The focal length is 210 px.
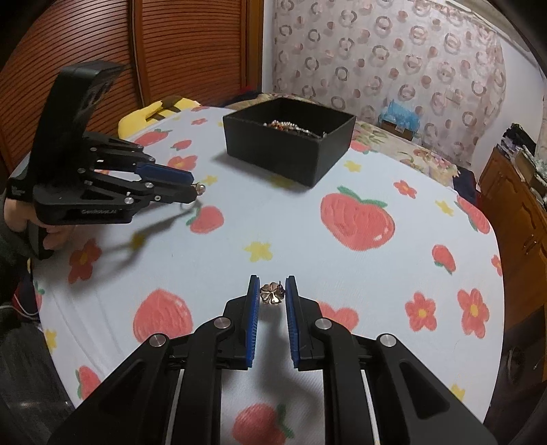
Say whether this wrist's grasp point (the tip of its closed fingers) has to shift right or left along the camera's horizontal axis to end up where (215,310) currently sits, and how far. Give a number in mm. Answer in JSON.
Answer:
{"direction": "left", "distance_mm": 41}

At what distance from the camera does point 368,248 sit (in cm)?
17.1

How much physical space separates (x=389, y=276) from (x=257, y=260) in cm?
11.1

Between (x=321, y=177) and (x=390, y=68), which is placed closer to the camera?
(x=321, y=177)

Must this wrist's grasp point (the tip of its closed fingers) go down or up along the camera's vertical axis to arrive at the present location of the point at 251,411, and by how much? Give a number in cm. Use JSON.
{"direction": "down", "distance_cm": 7.2}

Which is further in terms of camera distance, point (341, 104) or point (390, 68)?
point (341, 104)

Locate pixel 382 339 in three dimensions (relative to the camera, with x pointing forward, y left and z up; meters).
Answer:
(0.063, -0.041, -0.040)

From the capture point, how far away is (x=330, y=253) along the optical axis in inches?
6.61

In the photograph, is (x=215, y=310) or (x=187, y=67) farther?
(x=187, y=67)

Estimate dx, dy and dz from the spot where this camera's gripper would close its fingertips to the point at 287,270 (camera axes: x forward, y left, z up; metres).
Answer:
(0.029, -0.010, 0.007)

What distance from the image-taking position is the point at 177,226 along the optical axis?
18.5 centimetres

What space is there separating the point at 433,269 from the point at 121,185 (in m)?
0.274

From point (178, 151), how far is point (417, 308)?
352 millimetres

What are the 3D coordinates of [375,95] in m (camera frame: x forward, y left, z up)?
(1.483, -0.956, 1.256)

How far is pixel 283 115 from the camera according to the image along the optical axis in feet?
0.990

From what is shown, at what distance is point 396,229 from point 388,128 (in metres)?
1.759

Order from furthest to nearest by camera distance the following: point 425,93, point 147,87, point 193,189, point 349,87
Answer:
1. point 349,87
2. point 425,93
3. point 147,87
4. point 193,189

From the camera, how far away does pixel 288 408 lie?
9.3 centimetres

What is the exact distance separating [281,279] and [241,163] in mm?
164

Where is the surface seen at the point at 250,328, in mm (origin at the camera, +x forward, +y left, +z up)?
(76, 9, -38)

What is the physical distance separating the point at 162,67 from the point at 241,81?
60.6 centimetres

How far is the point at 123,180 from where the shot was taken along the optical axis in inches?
5.01

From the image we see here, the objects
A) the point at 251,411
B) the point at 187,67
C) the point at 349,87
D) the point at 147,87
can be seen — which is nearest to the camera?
the point at 251,411

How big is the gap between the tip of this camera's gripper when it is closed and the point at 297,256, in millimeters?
45

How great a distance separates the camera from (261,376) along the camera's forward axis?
0.108 meters

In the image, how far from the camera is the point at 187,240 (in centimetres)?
17.5

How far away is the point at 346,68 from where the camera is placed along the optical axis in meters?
1.447
